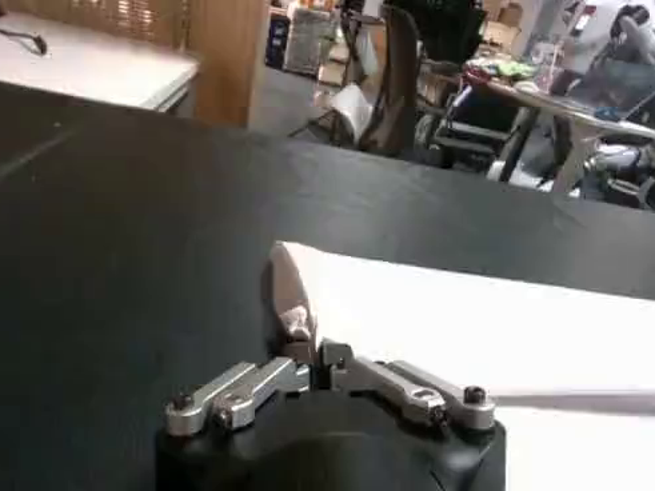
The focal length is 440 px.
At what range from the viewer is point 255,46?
94.5 centimetres

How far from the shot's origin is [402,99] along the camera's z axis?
5.347ft

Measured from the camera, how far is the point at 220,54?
3.348ft

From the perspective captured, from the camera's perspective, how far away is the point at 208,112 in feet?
3.580
